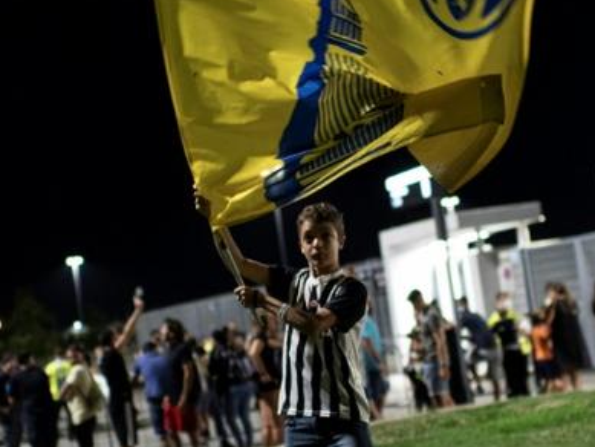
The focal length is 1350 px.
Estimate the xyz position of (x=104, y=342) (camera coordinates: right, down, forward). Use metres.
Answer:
(-2.39, 1.47, 16.77)

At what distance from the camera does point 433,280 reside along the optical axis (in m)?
29.0

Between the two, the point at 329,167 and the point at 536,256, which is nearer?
the point at 329,167

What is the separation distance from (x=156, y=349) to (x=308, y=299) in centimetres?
1235

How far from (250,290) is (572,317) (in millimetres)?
14433

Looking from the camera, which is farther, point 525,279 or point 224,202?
point 525,279

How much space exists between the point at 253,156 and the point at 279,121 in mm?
211

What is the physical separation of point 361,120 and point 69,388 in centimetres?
1107

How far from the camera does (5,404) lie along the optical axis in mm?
23322

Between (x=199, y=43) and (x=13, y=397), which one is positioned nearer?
(x=199, y=43)

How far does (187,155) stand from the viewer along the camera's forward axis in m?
6.45

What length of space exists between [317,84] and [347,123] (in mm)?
251

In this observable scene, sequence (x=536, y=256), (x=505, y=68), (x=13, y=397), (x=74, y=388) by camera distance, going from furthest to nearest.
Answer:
(x=536, y=256)
(x=13, y=397)
(x=74, y=388)
(x=505, y=68)

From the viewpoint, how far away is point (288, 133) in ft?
21.0

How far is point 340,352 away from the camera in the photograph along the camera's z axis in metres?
6.60

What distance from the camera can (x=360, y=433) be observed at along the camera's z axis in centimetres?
647

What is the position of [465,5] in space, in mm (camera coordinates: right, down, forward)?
(796, -1031, 6347)

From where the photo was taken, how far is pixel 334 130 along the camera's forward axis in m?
6.32

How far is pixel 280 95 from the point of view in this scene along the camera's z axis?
646 centimetres

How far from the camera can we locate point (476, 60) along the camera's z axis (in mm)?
6220

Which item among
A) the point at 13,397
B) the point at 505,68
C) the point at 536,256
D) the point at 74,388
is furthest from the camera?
the point at 536,256

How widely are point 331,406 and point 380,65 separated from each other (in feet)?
5.40

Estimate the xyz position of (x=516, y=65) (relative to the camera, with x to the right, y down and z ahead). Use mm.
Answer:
(1015, -734, 6232)
